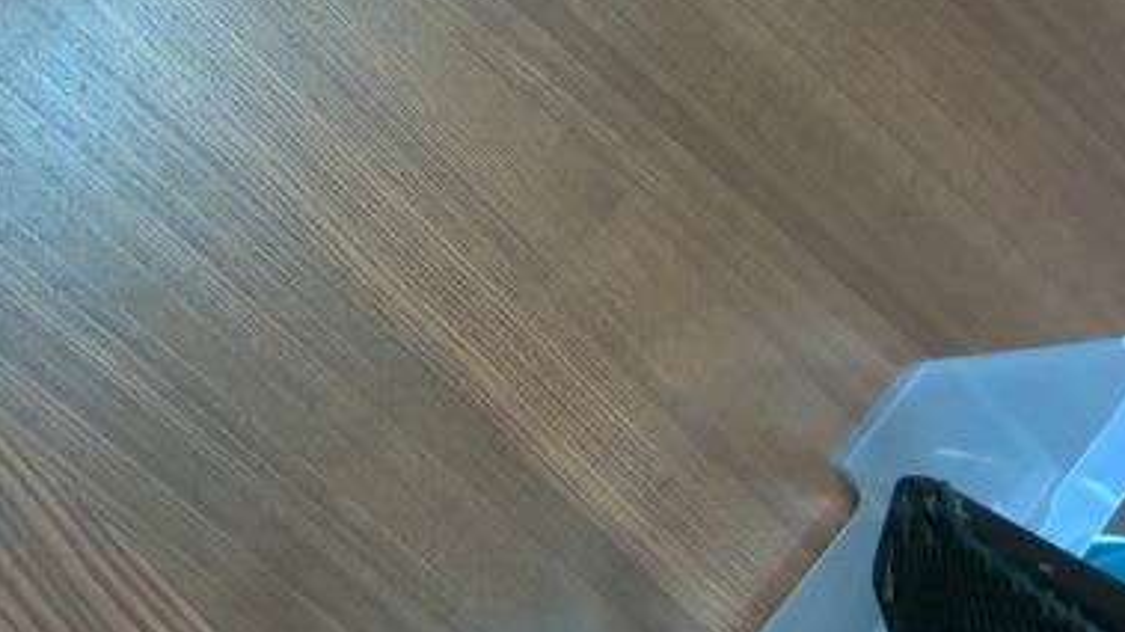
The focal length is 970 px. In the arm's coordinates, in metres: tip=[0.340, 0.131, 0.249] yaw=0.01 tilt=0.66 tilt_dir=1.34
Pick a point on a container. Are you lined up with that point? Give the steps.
Container: pixel (1090, 449)
Going straight down, the gripper lands at: (287, 404)
Gap right in the picture ≈ 0.209 m
Gap up in the picture ≈ -0.005 m
Picture right, in the arm's axes = (cos(yaw), sin(yaw)) = (cos(0.01), sin(0.01)) = (1.000, 0.010)
Picture up, in the arm's axes = (-sin(yaw), cos(yaw)) = (-0.010, 1.000)
Move = gap right × picture right + gap up × picture up = 0.209 × (1.000, 0.010) + (-0.005) × (-0.010, 1.000) = (0.209, -0.003) m
Target = tip + move = (0.340, 0.131) + (0.209, -0.003) = (0.549, 0.128) m
Distance to move = √(0.209² + (-0.003)²) = 0.209 m
Lined up (within 0.02 m)? 0.209 ≥ 0.02, so no
